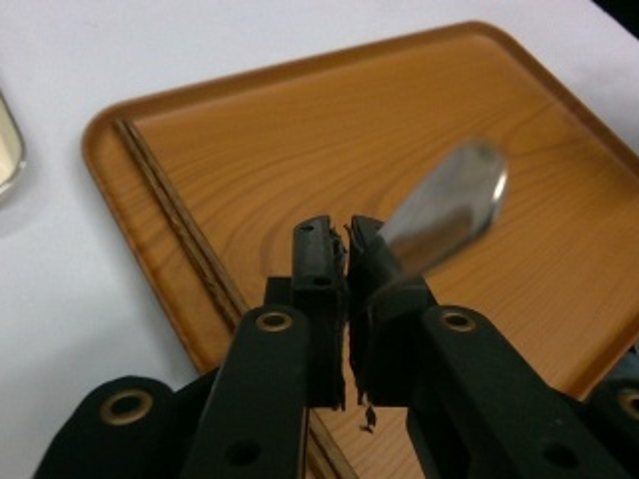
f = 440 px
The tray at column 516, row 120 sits 35.6 centimeters from the camera.
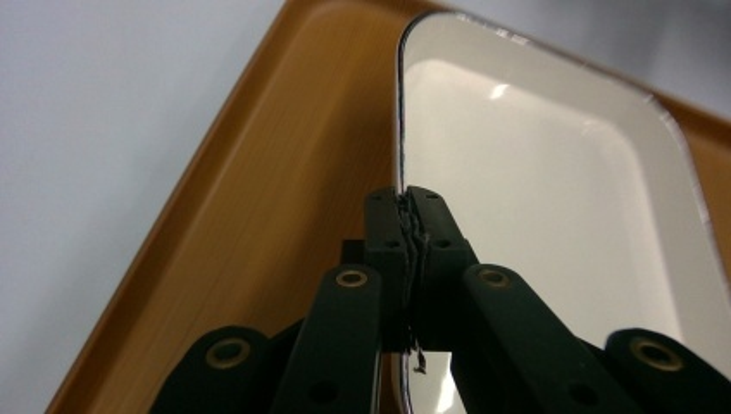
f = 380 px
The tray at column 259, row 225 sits 15.2 centimeters from the camera.
